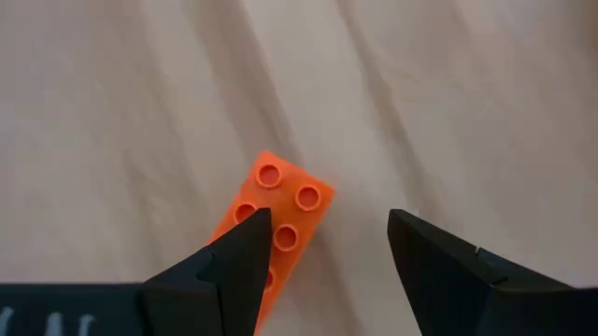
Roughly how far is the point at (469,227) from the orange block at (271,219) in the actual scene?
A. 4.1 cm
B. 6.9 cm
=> B. 6.9 cm
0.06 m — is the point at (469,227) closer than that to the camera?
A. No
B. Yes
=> A. No
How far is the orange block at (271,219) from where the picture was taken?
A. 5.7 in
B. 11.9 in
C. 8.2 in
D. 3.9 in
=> D. 3.9 in
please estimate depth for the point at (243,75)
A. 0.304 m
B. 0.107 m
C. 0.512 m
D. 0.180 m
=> B. 0.107 m
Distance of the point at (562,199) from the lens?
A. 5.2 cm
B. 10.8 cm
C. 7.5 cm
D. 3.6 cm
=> B. 10.8 cm
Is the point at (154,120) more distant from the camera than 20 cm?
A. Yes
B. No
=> B. No
